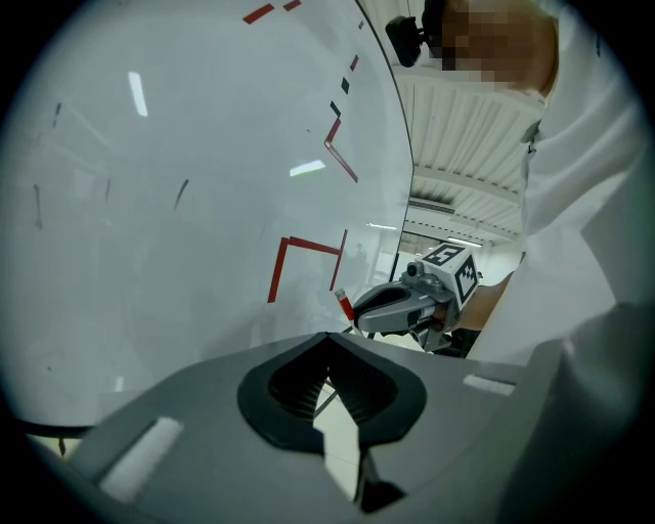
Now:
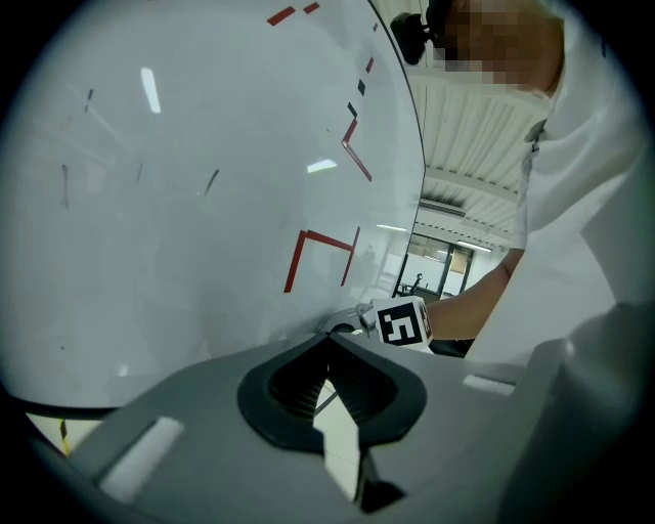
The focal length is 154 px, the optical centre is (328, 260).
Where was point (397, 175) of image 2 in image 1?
[385, 175]
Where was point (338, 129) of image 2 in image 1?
[320, 129]
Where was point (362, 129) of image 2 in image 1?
[347, 128]
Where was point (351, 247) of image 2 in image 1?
[338, 250]
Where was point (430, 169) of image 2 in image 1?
[419, 167]
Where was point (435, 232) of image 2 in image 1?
[425, 230]
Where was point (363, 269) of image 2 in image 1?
[355, 269]
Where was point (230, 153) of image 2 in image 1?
[200, 160]
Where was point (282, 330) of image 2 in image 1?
[269, 340]
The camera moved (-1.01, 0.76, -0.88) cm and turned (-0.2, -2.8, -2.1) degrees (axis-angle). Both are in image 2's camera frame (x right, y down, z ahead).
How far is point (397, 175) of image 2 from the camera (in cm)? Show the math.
Same point in image 1: (385, 175)
Lens distortion: too large to triangulate
Depth ~ 40.2 cm
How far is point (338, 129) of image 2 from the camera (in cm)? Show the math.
Same point in image 1: (320, 129)
Lens distortion: too large to triangulate
Depth ~ 17.7 cm
